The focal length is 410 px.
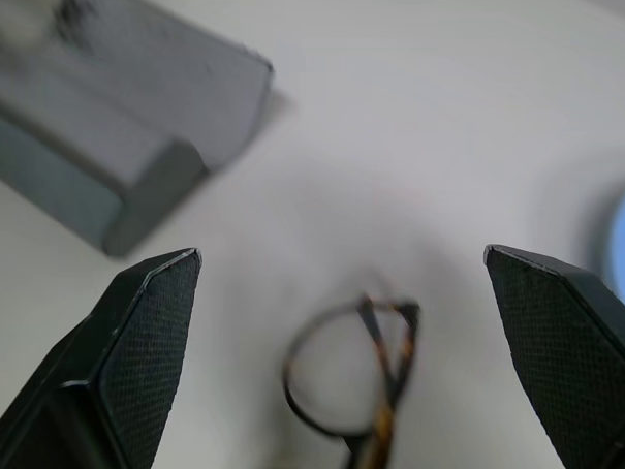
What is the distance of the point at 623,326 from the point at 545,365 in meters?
0.017

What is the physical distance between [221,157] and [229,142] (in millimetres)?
12

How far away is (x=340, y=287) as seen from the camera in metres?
0.176

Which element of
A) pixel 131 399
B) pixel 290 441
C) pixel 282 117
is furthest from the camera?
pixel 282 117

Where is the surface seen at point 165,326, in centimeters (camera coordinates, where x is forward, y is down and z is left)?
(7.7, 1.8, 2.8)

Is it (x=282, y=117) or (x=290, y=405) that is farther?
(x=282, y=117)

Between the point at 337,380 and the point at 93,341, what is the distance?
0.364ft

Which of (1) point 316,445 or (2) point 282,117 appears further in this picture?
(2) point 282,117

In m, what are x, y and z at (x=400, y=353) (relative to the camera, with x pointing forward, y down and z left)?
(0.159, 0.046, -0.034)

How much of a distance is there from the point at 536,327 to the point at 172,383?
7.2 centimetres

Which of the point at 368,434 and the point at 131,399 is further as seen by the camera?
the point at 368,434

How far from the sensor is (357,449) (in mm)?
141

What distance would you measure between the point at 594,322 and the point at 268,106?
0.206 m

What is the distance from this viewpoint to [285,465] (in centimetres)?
13.7

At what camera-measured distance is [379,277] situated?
180 millimetres

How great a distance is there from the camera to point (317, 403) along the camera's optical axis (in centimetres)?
14.9

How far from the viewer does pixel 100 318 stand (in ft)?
0.208

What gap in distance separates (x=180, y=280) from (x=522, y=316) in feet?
0.237

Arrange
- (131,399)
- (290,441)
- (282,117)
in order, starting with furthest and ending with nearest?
(282,117)
(290,441)
(131,399)

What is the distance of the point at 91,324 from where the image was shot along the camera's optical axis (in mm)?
62

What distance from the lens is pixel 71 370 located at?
0.056m

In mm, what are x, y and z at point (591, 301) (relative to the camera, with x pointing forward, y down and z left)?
(67, 11, -46)

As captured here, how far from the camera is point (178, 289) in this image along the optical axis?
0.282 feet
